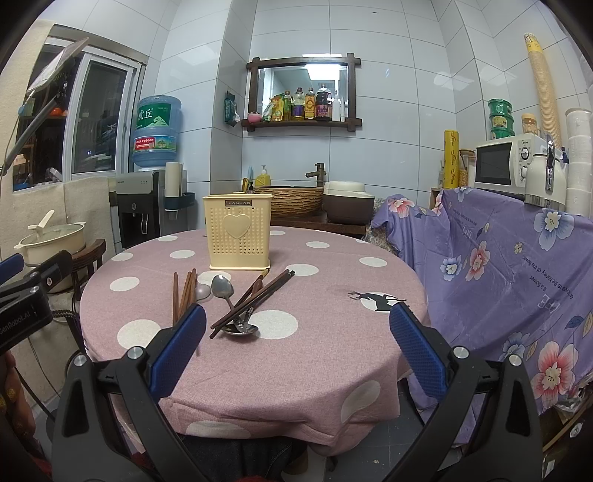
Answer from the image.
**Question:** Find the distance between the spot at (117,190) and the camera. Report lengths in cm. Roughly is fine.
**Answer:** 92

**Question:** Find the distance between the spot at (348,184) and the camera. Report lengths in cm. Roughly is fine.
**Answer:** 93

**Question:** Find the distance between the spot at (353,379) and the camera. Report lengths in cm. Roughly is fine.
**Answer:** 20

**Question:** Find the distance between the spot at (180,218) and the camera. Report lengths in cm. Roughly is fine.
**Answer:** 114

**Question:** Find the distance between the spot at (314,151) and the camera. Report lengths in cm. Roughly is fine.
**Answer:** 138

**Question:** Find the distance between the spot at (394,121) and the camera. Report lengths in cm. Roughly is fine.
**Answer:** 123

